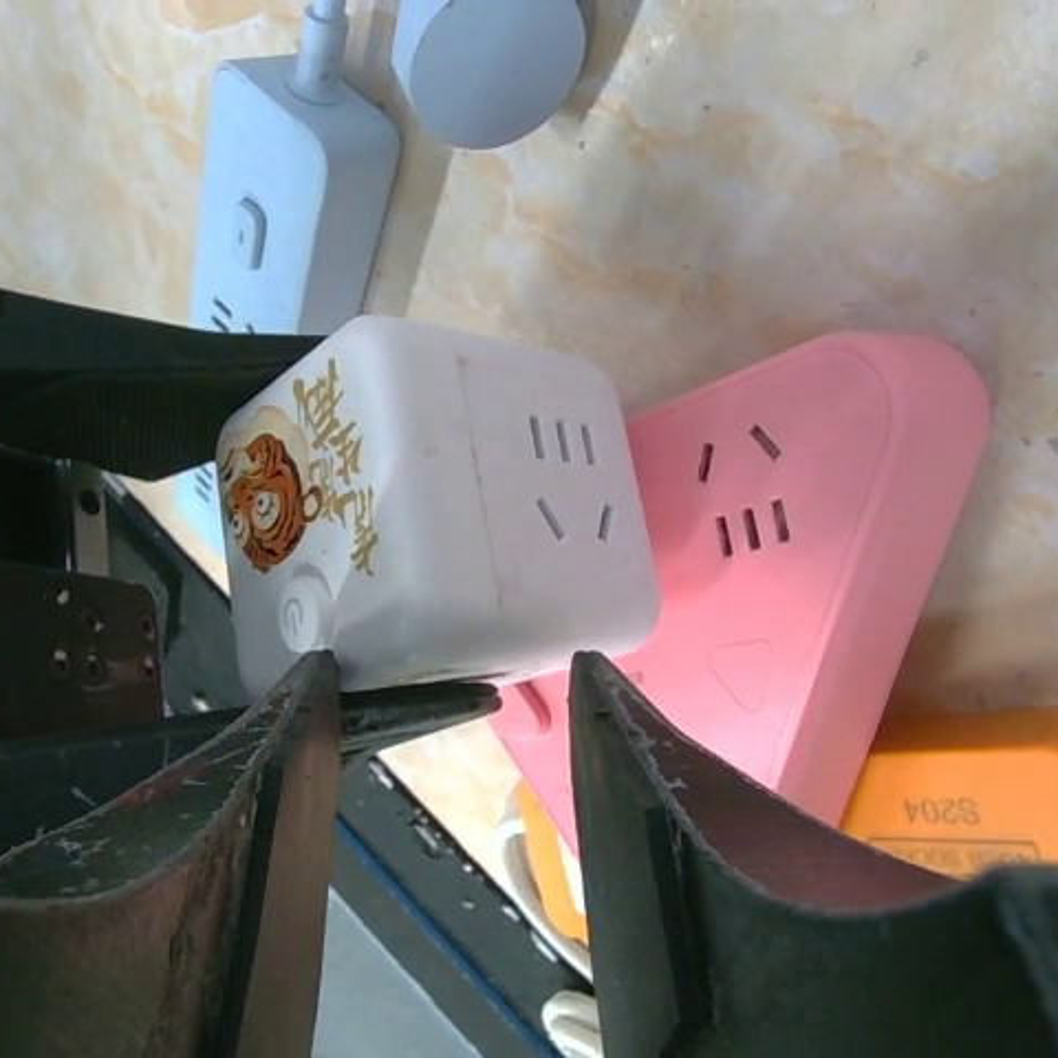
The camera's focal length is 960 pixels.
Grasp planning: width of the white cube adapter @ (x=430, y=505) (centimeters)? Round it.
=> 7
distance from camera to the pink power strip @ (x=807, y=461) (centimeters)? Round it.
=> 16
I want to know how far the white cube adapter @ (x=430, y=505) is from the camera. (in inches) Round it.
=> 5
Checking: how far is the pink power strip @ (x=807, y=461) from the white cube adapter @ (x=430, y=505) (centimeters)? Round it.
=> 7
